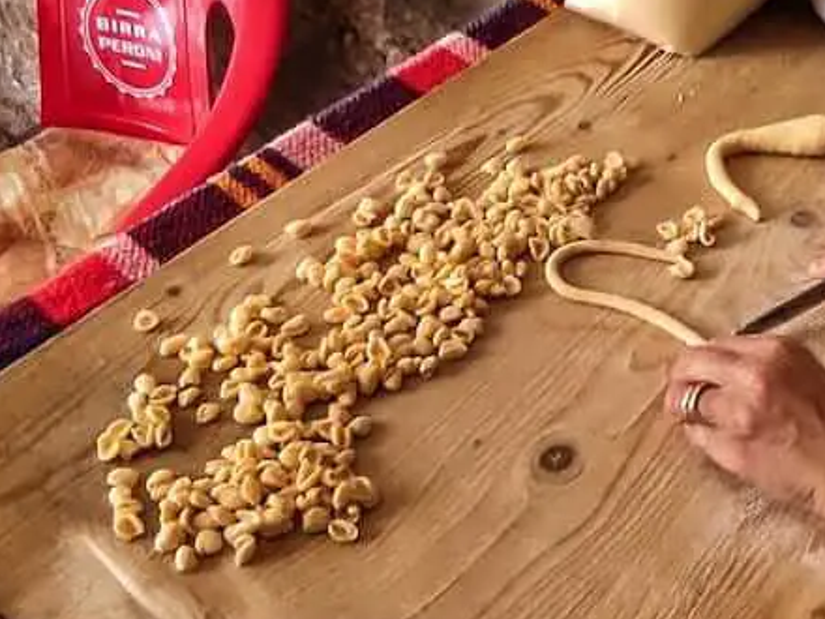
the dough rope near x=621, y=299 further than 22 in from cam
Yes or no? yes
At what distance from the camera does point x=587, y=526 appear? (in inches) Maybe 40.2 in.
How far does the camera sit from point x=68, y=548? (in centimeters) I'd estimate 99.8 cm.
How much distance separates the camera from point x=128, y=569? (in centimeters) Point x=128, y=569 sits about 98.9 cm away.
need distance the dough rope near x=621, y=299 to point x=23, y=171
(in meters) Around 0.694 m.
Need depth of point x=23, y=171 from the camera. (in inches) I'd say 64.7 in.
